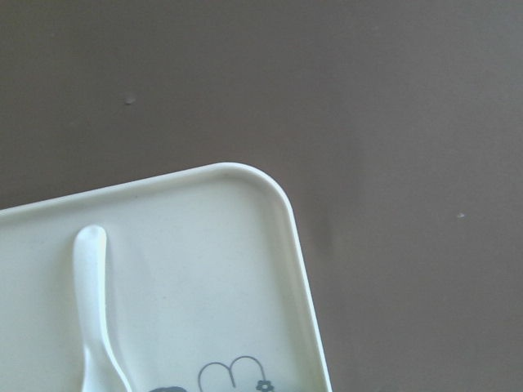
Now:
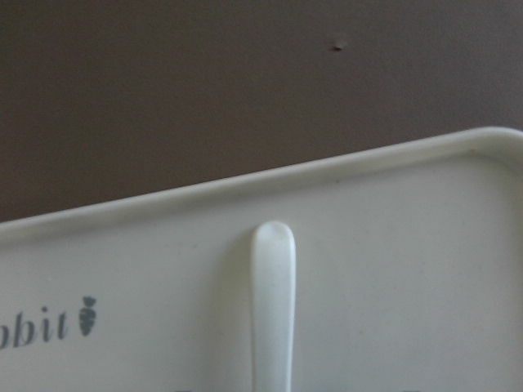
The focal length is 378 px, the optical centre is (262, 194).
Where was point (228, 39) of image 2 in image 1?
[48, 98]
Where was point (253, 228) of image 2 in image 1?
[77, 231]
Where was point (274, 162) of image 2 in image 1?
[91, 184]
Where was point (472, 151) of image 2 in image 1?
[226, 175]
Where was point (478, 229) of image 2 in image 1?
[236, 228]
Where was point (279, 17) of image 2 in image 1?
[83, 81]
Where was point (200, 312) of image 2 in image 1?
[51, 287]
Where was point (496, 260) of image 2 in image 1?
[250, 248]
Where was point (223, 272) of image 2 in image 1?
[63, 260]
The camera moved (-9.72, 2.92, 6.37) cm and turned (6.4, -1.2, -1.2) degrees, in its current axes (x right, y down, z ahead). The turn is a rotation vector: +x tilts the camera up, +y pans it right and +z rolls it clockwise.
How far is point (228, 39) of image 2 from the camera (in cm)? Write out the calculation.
Same point in image 1: (48, 98)
Lens distortion: small
Corrected for the turn = (48, 98) rotated by (-6.4, 1.2, 1.2) degrees = (64, 139)
Shift in x = 64 − 228 = -164 px
Pixels from centre = 64 − 262 = -198 px
Depth = (focal length × move right − pixels from centre × move ahead) / shift = (378 × (-9.72) − (-198) × 6.37) / (-164) = (-3674.16 − (-1261.26)) / (-164) = -2412.9 / (-164) = 14.7 cm
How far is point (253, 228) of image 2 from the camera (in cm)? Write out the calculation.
Same point in image 1: (77, 231)
Lens distortion: small
Corrected for the turn = (77, 231) rotated by (-6.4, 1.2, 1.2) degrees = (83, 270)
Shift in x = 83 − 253 = -170 px
Pixels from centre = 83 − 262 = -179 px
Depth = (focal length × move right − pixels from centre × move ahead) / shift = (378 × (-9.72) − (-179) × 6.37) / (-170) = (-3674.16 − (-1140.23)) / (-170) = -2533.93 / (-170) = 14.9 cm
